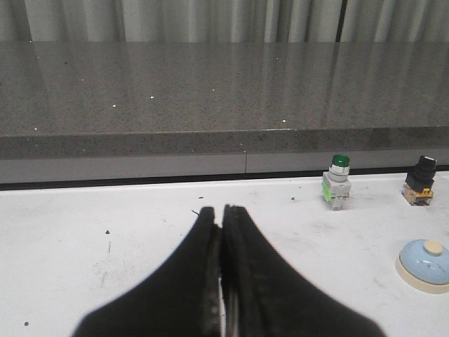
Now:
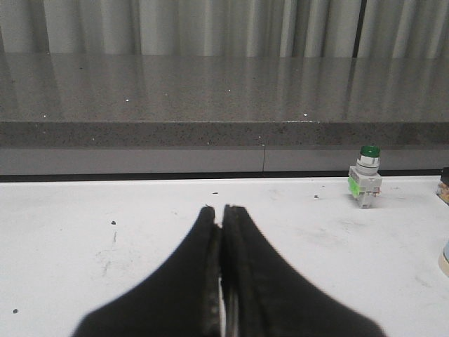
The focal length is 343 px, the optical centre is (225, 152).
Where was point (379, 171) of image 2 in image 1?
[351, 172]
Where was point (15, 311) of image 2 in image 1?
[26, 324]
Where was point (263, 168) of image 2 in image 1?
[245, 170]
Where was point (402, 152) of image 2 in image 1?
[373, 153]
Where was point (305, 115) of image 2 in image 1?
[284, 121]
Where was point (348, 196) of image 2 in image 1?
[321, 197]
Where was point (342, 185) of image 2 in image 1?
[317, 186]
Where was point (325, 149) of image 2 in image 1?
[302, 153]
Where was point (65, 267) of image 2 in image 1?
[67, 280]
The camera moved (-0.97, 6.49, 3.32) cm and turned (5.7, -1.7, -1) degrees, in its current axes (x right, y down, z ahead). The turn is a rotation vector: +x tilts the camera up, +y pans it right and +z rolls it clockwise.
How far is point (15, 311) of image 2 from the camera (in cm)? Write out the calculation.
Same point in image 1: (26, 324)
Lens distortion: small
Corrected for the turn = (26, 324) rotated by (-5.7, 1.7, 1) degrees = (25, 362)
Disparity in y = 362 - 311 = 51 px
Pixels from centre = 362 - 152 = 210 px
Depth = (focal length · move down - pixels from centre · move ahead) / disparity = (343 · 6.49 - 210 · 3.32) / 51 = (2226.07 - 697.2) / 51 = 1528.87 / 51 = 30.0 cm
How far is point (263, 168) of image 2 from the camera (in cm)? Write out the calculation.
Same point in image 1: (245, 170)
Lens distortion: small
Corrected for the turn = (245, 170) rotated by (-5.7, 1.7, 1) degrees = (255, 205)
Disparity in y = 205 - 168 = 37 px
Pixels from centre = 205 - 152 = 53 px
Depth = (focal length · move down - pixels from centre · move ahead) / disparity = (343 · 6.49 - 53 · 3.32) / 37 = (2226.07 - 175.96) / 37 = 2050.11 / 37 = 55.4 cm
